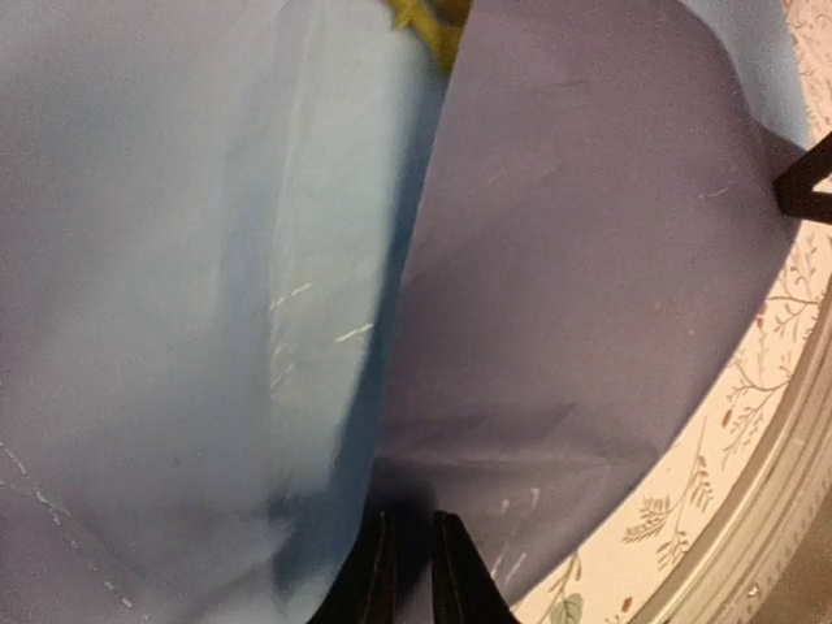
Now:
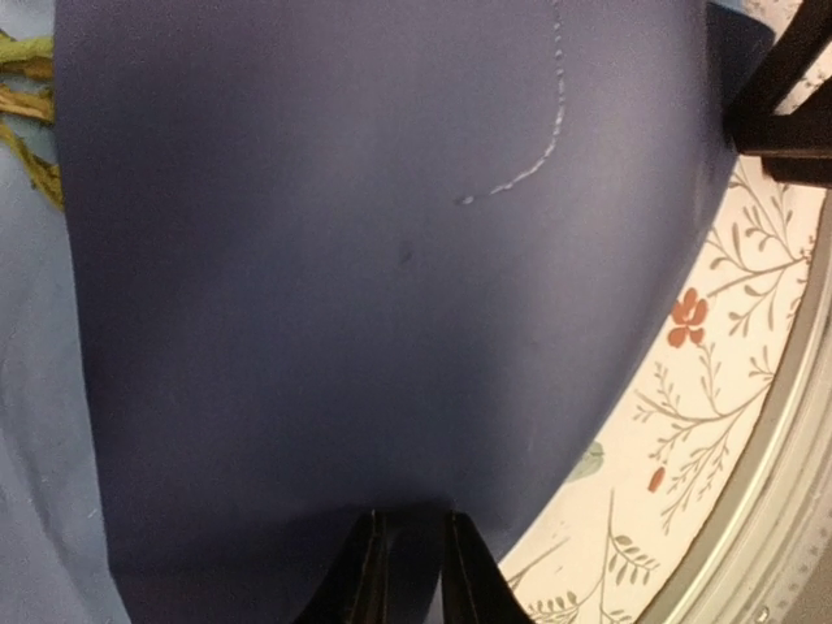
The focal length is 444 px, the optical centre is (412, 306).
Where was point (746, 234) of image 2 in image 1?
[790, 270]
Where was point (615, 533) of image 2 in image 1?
[700, 452]
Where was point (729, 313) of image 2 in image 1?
[776, 317]
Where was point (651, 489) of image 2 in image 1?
[723, 425]
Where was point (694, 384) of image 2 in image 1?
[754, 356]
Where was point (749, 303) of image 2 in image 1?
[786, 316]
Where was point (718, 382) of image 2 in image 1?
[764, 362]
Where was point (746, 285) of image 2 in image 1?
[786, 303]
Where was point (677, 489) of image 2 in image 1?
[735, 433]
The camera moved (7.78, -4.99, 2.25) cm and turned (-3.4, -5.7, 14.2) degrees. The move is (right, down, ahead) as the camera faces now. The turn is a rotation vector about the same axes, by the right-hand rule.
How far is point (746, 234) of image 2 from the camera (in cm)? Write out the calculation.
In image 1: (790, 270)
Lens distortion: too large to triangulate
Estimated depth ≈ 11.9 cm
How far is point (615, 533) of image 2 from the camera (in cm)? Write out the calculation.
In image 1: (700, 452)
Lens distortion: too large to triangulate
Estimated depth ≈ 11.2 cm
